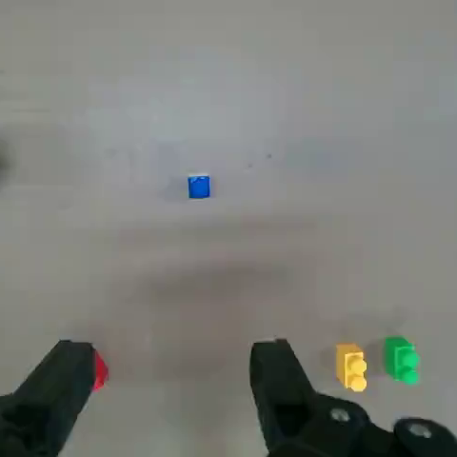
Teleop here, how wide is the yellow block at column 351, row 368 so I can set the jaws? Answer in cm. 5.5 cm.
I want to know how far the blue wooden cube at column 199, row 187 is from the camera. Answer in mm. 532 mm.
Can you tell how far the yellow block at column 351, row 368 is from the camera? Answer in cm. 59.5 cm.
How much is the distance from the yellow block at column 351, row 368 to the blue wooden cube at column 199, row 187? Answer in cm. 38.5 cm.
